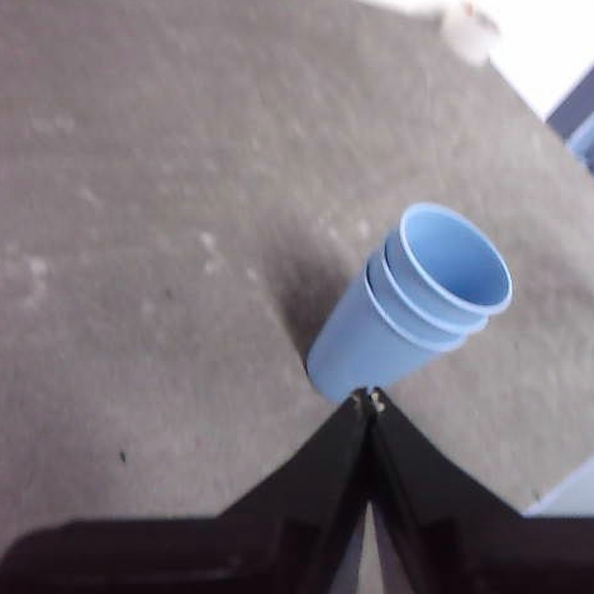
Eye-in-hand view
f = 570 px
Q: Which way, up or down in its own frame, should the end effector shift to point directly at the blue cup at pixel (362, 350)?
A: down
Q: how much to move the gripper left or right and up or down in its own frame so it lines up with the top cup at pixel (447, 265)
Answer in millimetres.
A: right by 54 millimetres; down by 49 millimetres
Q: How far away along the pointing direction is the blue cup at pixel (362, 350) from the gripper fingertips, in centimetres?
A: 21.9 centimetres
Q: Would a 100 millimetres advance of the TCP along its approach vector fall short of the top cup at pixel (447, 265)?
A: yes
